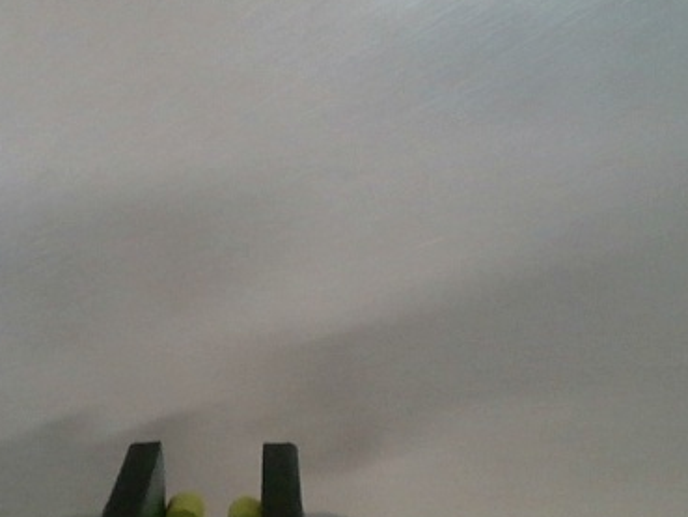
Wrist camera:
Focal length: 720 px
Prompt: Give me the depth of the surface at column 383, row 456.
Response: 21.7 centimetres

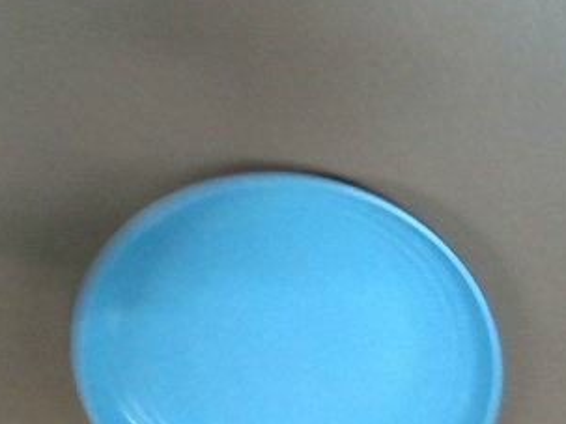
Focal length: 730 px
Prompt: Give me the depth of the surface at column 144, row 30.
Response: 31.2 centimetres

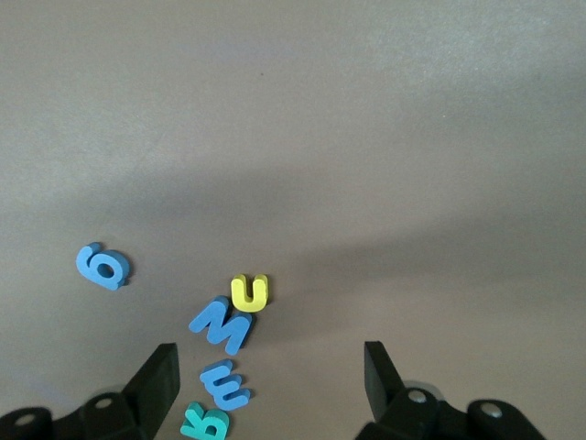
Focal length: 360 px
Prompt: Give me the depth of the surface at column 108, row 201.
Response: 23.2 centimetres

